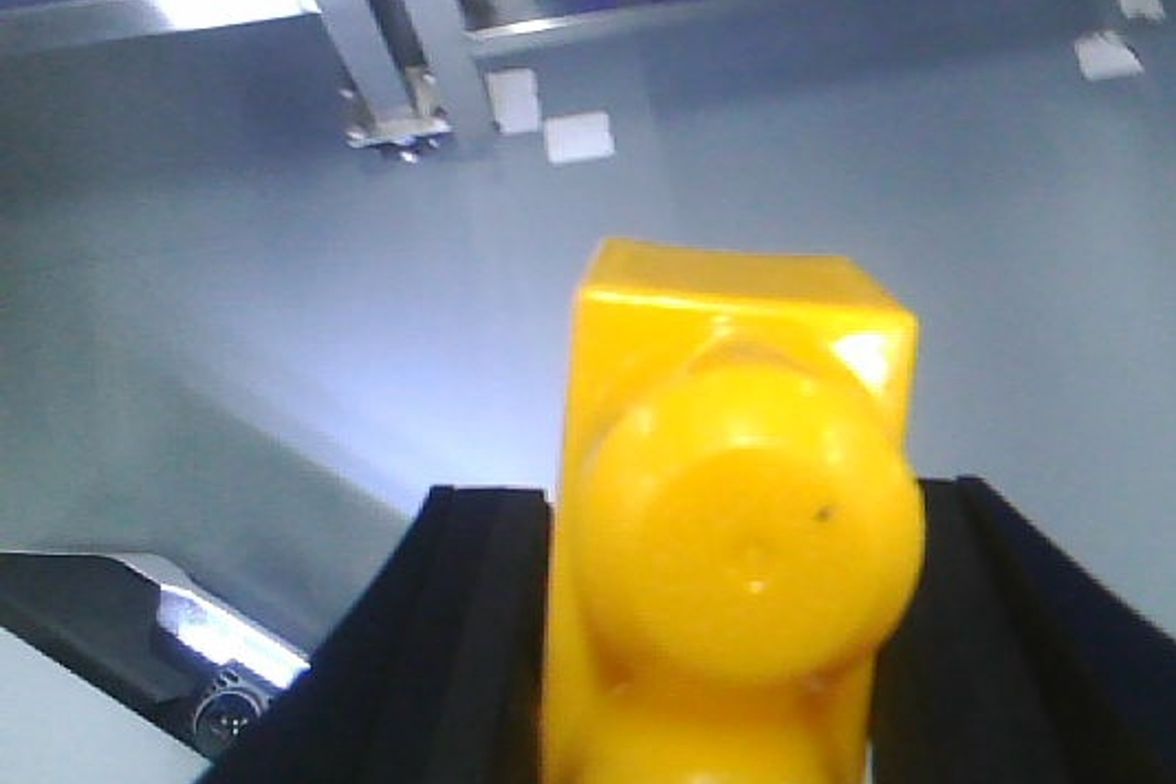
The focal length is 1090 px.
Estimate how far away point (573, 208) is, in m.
1.162
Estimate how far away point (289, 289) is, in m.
1.103
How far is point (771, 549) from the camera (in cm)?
9.1
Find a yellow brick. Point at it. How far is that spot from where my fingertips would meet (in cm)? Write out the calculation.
Where the fingertips would meet: pixel (702, 548), depth ≈ 12.0 cm
Yellow brick: pixel (738, 509), depth ≈ 9.1 cm
Forward = object depth − fingertip depth = 9.1 − 12.0 = -2.9 cm
Right of the fingertips ≈ 0.3 cm
Down from the fingertips ≈ -1.0 cm
Total distance = √(forward² + right² + down²) = √((-2.9)² + 0.3² + (-1.0)²) = 3.1 cm
